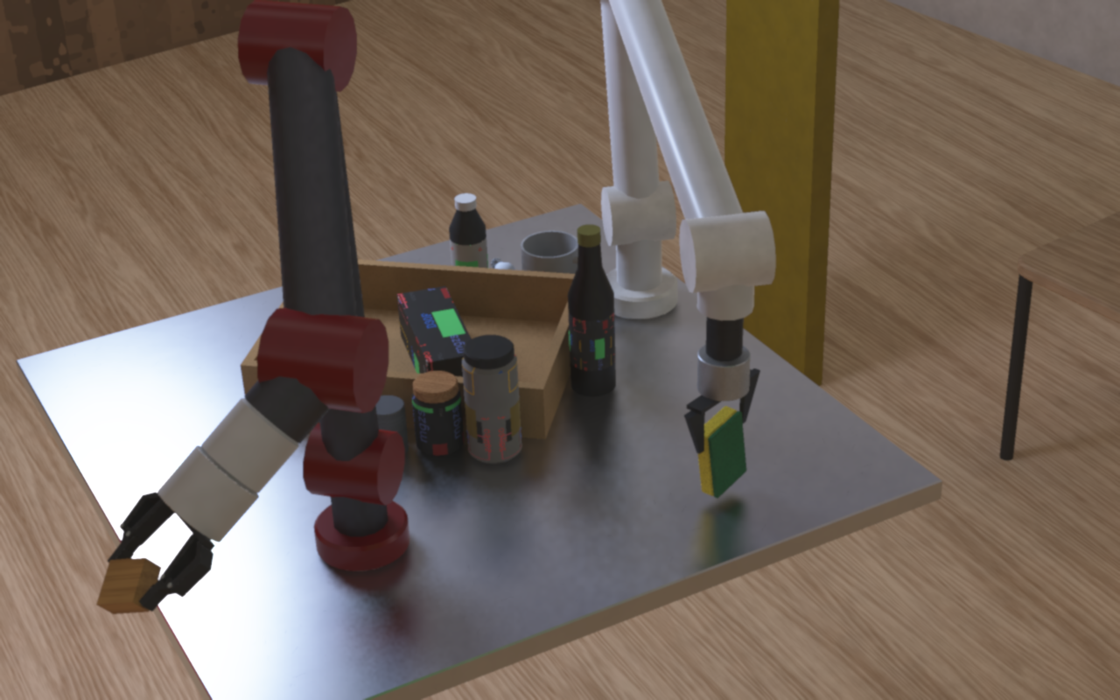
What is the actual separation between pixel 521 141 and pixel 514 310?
2.69 meters

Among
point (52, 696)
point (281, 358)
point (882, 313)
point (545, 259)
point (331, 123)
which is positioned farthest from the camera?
point (882, 313)

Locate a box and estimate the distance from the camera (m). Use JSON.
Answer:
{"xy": [432, 331], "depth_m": 2.422}

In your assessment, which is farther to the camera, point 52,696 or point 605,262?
point 52,696

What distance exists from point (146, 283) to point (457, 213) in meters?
2.16

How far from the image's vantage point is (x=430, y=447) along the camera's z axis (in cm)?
228.1

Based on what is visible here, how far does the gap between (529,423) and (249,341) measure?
476 millimetres

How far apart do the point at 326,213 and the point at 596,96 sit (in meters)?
3.86

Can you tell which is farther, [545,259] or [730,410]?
[545,259]

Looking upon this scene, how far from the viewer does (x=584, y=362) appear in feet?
7.80

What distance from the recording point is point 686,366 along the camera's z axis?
2.46 meters

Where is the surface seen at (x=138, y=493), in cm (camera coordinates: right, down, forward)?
(-51.8, 17.6, 224.8)

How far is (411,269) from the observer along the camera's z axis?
8.428 feet

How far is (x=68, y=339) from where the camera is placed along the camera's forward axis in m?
4.33

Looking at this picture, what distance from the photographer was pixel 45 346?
4305 millimetres

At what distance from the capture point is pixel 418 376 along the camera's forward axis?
2277mm

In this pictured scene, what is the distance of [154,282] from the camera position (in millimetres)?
4558

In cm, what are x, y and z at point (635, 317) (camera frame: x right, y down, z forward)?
(10.6, -4.6, 256.4)
